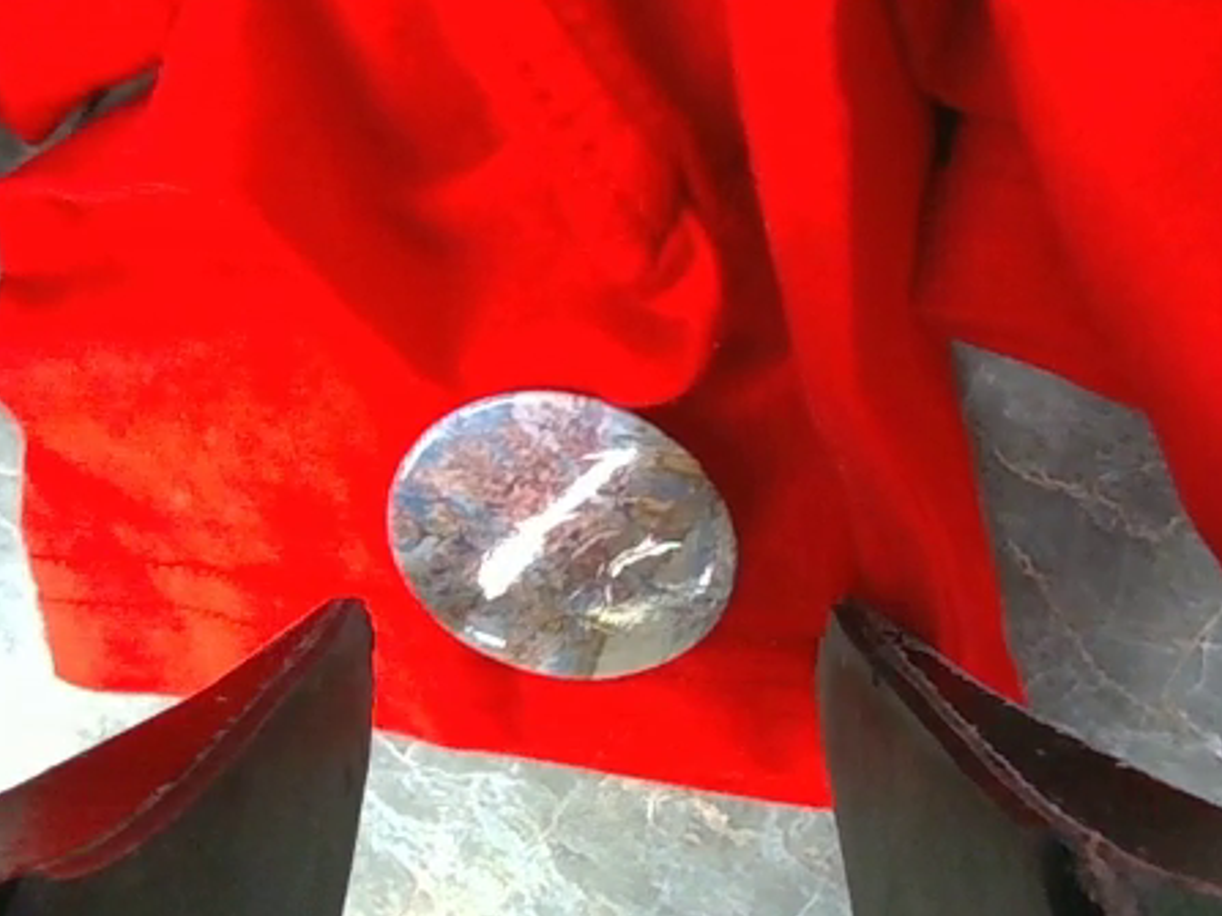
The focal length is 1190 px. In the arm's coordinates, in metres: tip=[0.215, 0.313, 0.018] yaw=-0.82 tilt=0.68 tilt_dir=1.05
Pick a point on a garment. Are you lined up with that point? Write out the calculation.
Garment: pixel (665, 116)
Where the gripper would land if it went straight down: (593, 621)
Error right in the picture ≈ 0.010 m
Error up in the picture ≈ 0.060 m
Picture right, in the arm's axes = (cos(yaw), sin(yaw)) = (cos(-0.82), sin(-0.82)) = (0.682, -0.731)
Picture up, in the arm's axes = (-sin(yaw), cos(yaw)) = (0.731, 0.682)
Move = error right × picture right + error up × picture up = 0.010 × (0.682, -0.731) + 0.060 × (0.731, 0.682) = (0.051, 0.034) m
Goal = tip + move = (0.215, 0.313) + (0.051, 0.034) = (0.266, 0.347) m
Length of the move = √(0.051² + 0.034²) = 0.061 m
Lined up (within 0.02 m)? 0.061 ≥ 0.02, so no
